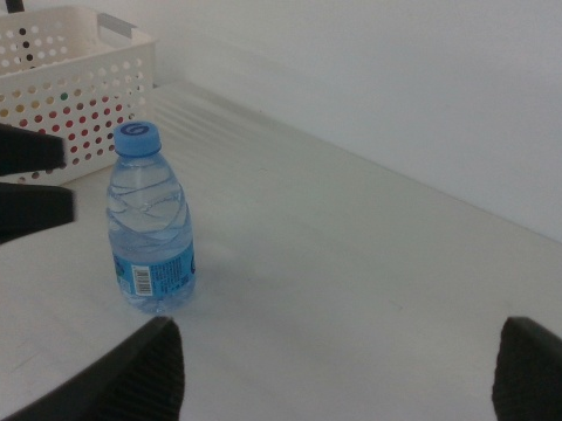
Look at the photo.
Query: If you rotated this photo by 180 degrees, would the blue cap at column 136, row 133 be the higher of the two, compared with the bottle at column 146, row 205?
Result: No.
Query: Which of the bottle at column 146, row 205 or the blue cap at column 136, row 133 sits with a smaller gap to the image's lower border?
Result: The bottle.
